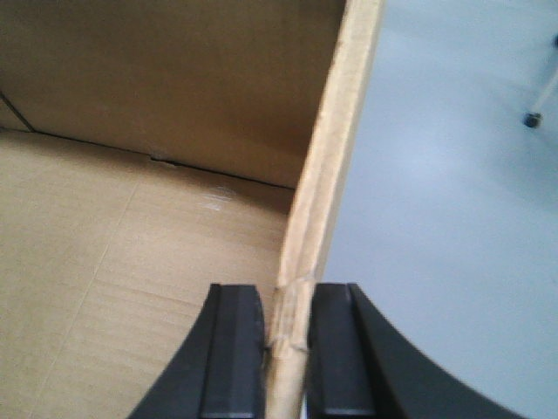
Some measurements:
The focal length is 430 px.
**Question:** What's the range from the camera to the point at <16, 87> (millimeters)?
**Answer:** 300 millimeters

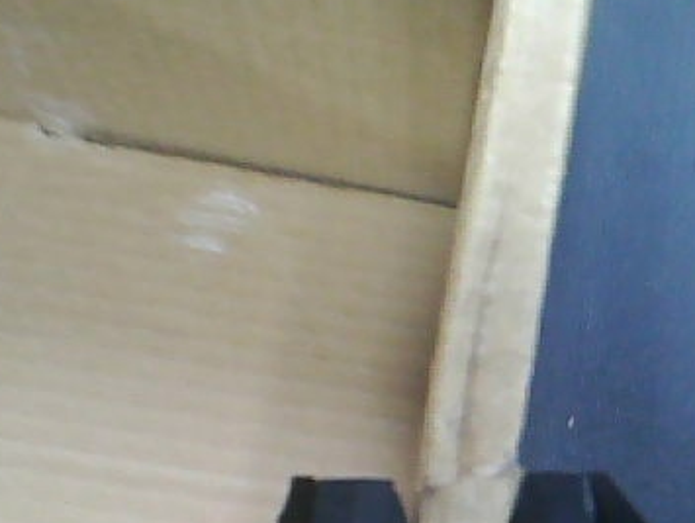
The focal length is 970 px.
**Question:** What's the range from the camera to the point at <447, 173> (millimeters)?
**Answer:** 315 millimeters

